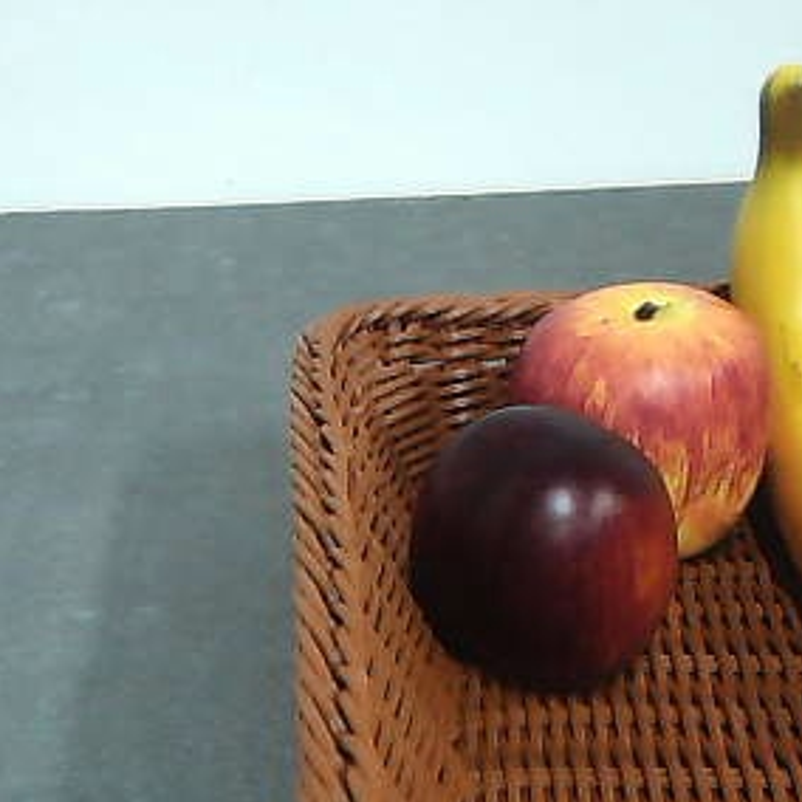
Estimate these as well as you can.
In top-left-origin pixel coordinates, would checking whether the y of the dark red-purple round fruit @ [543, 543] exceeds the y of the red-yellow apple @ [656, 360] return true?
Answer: yes
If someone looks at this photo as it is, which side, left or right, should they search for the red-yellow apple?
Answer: right
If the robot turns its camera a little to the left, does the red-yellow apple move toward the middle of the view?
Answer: no
